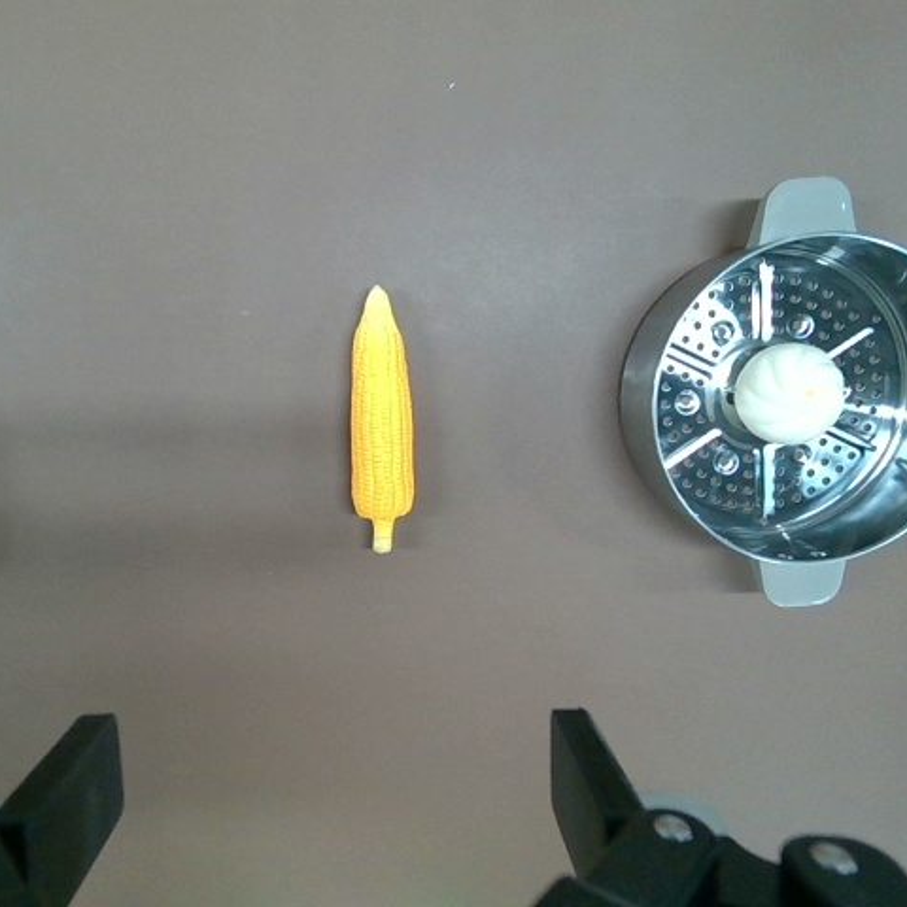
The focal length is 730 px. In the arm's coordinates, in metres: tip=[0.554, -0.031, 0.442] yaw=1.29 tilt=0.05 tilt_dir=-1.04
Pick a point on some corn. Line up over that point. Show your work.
Corn: pixel (384, 429)
Spot straight below the gripper: (384, 457)
Gap right in the picture ≈ 0.000 m
Gap up in the picture ≈ 0.021 m
Picture right, in the arm's axes = (cos(yaw), sin(yaw)) = (cos(1.29), sin(1.29)) = (0.277, 0.961)
Picture up, in the arm's axes = (-sin(yaw), cos(yaw)) = (-0.961, 0.277)
Move = gap right × picture right + gap up × picture up = 0.000 × (0.277, 0.961) + 0.021 × (-0.961, 0.277) = (-0.020, 0.006) m
New position = tip + move = (0.554, -0.031) + (-0.020, 0.006) = (0.534, -0.025) m
Length of the move = √((-0.020)² + 0.006²) = 0.021 m
Lined up before moving (within 0.02 m)? 0.021 ≥ 0.02, so no
